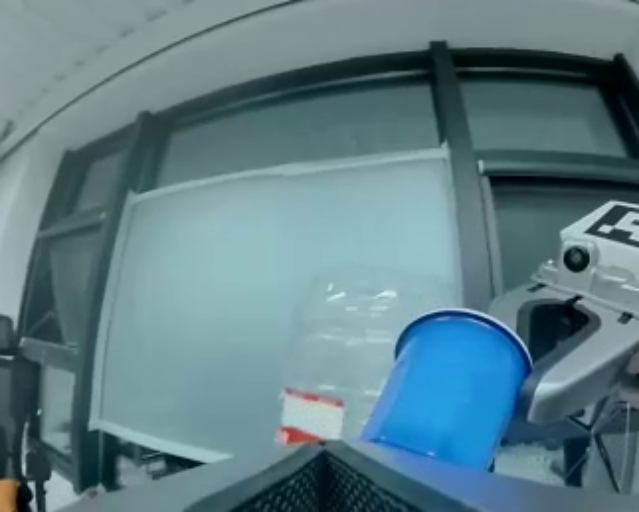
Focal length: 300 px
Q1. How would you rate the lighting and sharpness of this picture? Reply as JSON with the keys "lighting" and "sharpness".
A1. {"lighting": "fairly even indoor light with a cool tint", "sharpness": "slightly soft"}

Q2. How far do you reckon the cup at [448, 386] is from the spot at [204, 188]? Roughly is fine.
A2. 1.5m

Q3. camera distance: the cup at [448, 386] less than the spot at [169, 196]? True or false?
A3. true

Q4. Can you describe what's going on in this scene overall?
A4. This is a wide-angle, indoor view facing dark-framed windows, with a large pale panel covering part of them. A blue cup is in front, next to a clear plastic container with a red and white label. Grey robotic equipment with a black-and-white marker is on the right, and a dark gripper part shows along the bottom edge.

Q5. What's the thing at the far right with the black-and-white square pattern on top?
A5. It's a piece of grey and white robotic equipment, with a printed marker on it.

